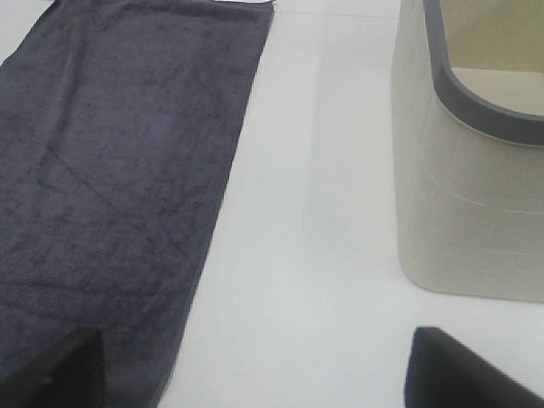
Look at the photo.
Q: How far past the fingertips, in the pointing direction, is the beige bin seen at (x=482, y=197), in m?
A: 0.217 metres
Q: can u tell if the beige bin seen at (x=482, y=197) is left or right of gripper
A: Right
